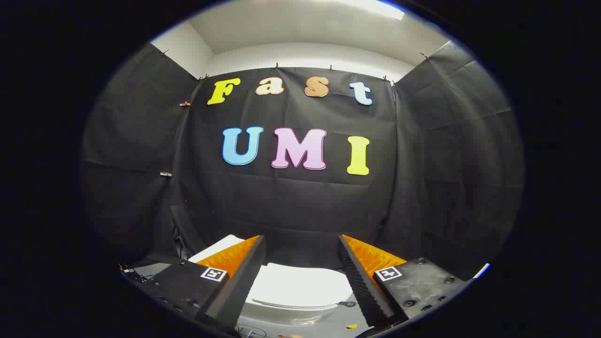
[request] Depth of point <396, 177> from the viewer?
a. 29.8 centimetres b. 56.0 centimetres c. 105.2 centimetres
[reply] c
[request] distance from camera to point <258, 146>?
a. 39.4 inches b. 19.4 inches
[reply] a
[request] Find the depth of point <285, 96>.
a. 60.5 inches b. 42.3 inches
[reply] b
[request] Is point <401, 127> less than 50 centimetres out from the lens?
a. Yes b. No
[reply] b
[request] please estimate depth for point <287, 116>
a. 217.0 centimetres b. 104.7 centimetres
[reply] b
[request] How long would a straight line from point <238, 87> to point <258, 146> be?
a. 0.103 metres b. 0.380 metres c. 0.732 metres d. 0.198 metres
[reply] c
